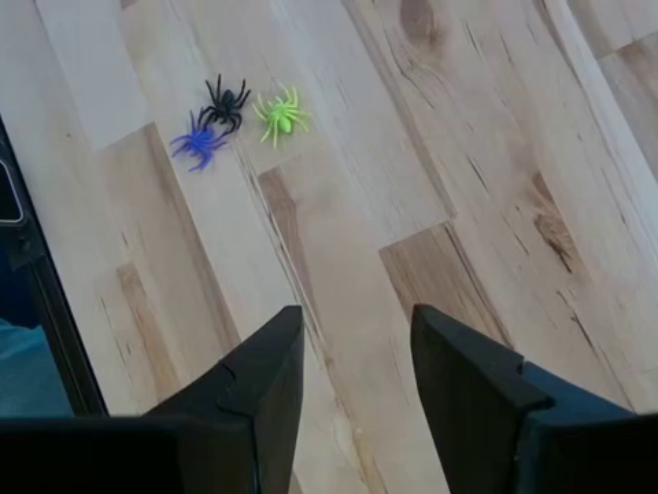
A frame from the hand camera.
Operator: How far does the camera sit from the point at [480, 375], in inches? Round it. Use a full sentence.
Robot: The point at [480, 375] has a depth from the camera of 3in.
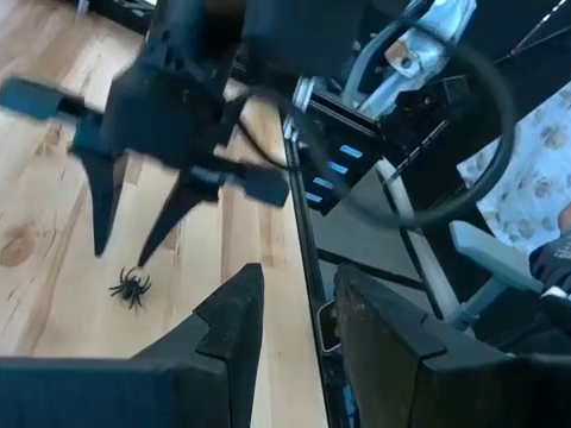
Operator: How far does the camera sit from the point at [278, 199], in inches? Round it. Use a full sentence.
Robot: The point at [278, 199] has a depth from the camera of 10in.
